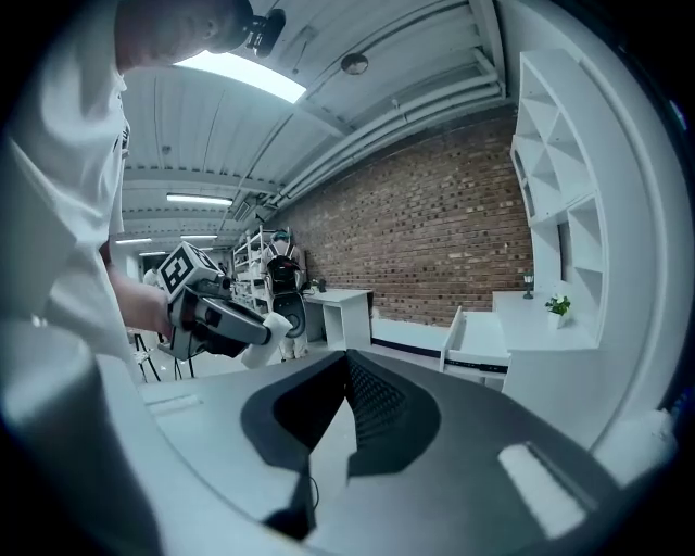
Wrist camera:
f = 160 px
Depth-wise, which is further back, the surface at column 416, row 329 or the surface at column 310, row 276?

surface at column 310, row 276

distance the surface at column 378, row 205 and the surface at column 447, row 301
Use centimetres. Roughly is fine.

133

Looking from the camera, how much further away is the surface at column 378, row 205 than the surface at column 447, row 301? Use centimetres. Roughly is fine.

42

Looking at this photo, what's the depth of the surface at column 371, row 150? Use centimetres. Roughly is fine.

178

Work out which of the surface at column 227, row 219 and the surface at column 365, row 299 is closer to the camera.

surface at column 365, row 299

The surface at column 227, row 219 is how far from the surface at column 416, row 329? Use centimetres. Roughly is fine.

493

